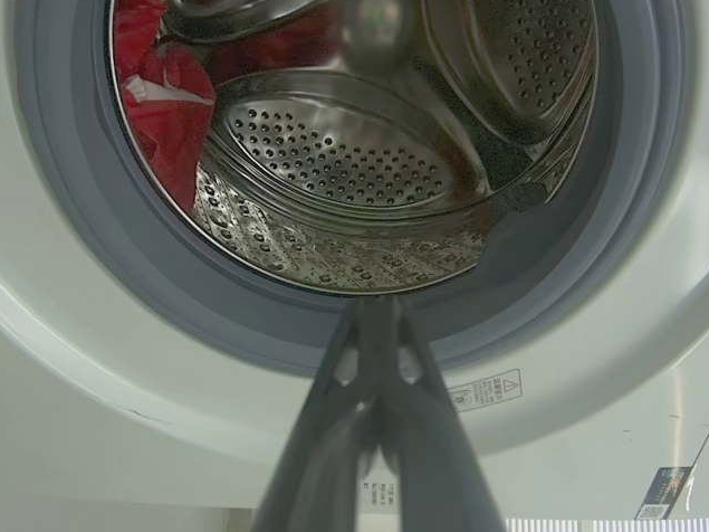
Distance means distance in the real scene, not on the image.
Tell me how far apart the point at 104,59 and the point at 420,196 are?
459 millimetres

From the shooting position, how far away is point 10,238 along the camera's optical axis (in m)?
0.353

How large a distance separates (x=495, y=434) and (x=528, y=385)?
4.6 cm

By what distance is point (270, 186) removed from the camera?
0.722m

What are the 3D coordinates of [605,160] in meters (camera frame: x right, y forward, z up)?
(0.134, 0.290, 0.057)

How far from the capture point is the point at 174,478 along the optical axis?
0.435 meters

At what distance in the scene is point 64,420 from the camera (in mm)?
409

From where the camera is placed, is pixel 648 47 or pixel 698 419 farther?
pixel 698 419

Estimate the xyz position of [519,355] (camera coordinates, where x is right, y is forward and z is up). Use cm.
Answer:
(11.0, 36.4, -6.1)

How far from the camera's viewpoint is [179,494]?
1.470ft

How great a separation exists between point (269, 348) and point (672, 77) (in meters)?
0.286

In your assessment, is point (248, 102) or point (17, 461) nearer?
point (17, 461)

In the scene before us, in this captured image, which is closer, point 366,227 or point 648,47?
point 648,47

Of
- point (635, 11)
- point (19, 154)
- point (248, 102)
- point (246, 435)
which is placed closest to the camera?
point (635, 11)

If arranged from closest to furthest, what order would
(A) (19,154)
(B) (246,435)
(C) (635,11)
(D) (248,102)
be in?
(C) (635,11), (A) (19,154), (B) (246,435), (D) (248,102)

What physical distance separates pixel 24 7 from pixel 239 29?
38.5 centimetres

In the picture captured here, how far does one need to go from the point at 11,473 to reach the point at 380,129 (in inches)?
20.44

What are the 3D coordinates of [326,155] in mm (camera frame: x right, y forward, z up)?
(-37, 720, 141)

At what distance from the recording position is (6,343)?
37.2 cm

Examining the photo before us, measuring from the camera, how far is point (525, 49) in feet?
1.940

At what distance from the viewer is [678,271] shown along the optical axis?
315 mm

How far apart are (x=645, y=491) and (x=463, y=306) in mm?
205

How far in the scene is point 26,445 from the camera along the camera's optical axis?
1.414 feet
